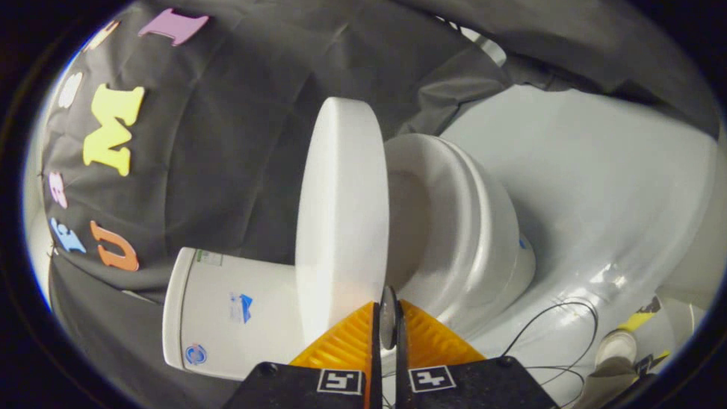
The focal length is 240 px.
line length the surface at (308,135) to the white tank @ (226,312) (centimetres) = 79.5
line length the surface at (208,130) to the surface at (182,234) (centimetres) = 56.6
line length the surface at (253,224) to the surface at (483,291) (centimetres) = 105.5
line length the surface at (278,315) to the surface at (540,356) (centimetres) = 60.9
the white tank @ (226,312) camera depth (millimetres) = 396
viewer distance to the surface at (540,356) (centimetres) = 31.1
